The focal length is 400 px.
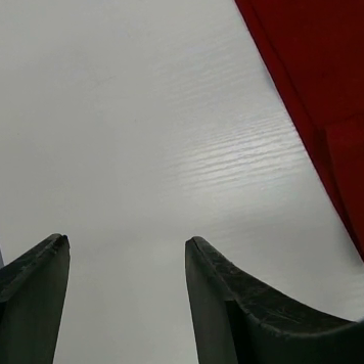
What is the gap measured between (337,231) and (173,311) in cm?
12.5

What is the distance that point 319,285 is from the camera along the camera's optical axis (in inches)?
10.30

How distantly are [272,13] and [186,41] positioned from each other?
58 mm

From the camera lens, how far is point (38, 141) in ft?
1.048

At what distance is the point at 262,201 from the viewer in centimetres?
27.0

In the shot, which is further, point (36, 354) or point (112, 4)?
point (112, 4)

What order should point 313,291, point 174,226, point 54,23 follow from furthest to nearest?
point 54,23 → point 174,226 → point 313,291

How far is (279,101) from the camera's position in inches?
10.45

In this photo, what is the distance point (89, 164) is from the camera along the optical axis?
0.307 metres

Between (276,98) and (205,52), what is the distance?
0.057 metres

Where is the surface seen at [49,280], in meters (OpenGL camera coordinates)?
(-0.040, -0.030, -0.116)

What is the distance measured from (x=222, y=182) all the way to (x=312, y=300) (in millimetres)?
95

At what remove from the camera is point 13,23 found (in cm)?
32.3

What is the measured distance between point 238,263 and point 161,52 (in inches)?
6.18

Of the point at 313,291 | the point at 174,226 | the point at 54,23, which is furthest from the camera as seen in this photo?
the point at 54,23

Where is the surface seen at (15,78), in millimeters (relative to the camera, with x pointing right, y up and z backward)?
(-139, 87, -324)

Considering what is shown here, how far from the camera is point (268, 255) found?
0.886ft

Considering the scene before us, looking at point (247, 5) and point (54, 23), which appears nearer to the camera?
point (247, 5)

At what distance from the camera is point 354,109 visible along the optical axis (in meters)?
0.250

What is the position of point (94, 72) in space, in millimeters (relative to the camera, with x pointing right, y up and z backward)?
(-67, 84, -303)

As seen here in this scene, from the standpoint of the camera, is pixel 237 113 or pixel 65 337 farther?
pixel 65 337

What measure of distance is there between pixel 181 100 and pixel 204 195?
0.224 feet

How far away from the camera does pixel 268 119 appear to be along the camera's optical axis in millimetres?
268
